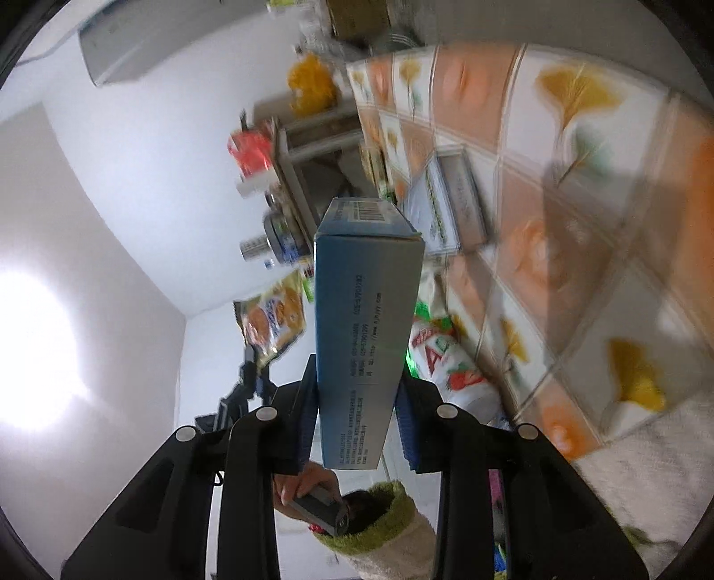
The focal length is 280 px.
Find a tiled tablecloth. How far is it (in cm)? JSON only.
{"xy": [580, 249], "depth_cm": 9.0}
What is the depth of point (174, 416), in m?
2.135
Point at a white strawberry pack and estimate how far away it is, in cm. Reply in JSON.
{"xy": [450, 370], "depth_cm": 27.9}
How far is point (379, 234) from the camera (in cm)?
7.0
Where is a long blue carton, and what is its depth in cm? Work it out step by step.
Pixel: (364, 321)
Edges: (315, 333), (409, 335)
Span in pixels = √((409 - 315)² + (335 - 333)²) = 94 px
Real span ≈ 2.9 cm
Distance = focal length × real span / span in pixels = 280 × 2.9 / 94 = 8.6 cm
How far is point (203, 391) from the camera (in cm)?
222.8
